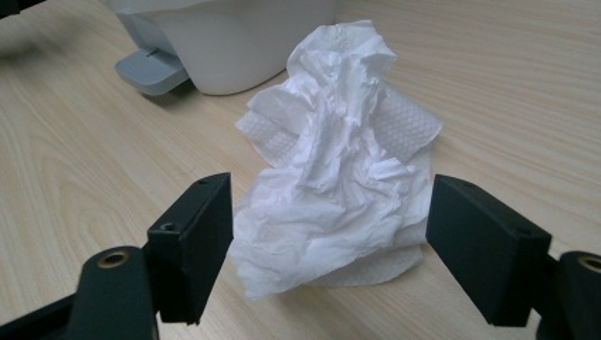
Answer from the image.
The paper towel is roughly 10.5 cm across.
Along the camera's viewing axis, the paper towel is 14.5 cm out.
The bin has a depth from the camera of 22.5 cm.
